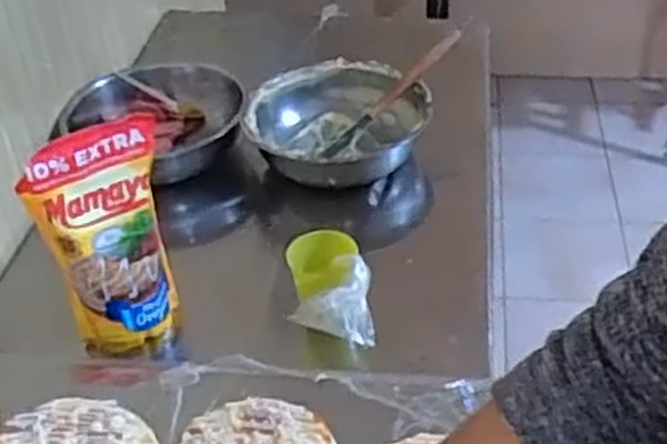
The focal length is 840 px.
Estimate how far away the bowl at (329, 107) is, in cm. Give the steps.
Edge pixels: (241, 123), (428, 123)
Physical size ~ 26.7 cm
Apparent size = 428 - 241 = 187 px
Depth = focal length * physical size / apparent size = 840 * 26.7 / 187 = 119.9 cm
